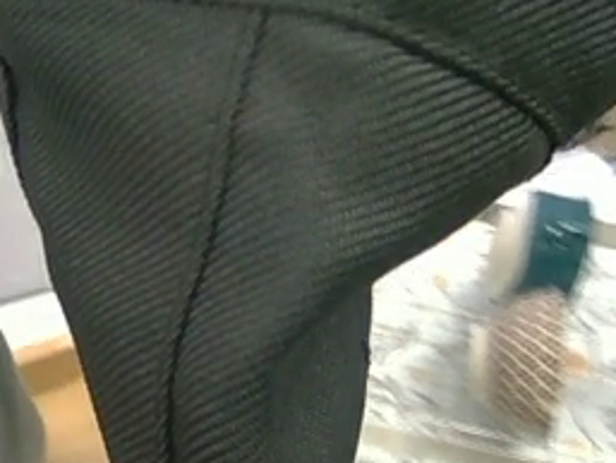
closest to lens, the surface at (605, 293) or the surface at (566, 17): the surface at (566, 17)
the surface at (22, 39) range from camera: 3.5 inches
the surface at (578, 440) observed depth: 30.4 inches
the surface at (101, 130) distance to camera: 3.5 inches
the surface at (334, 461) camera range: 3.8 inches
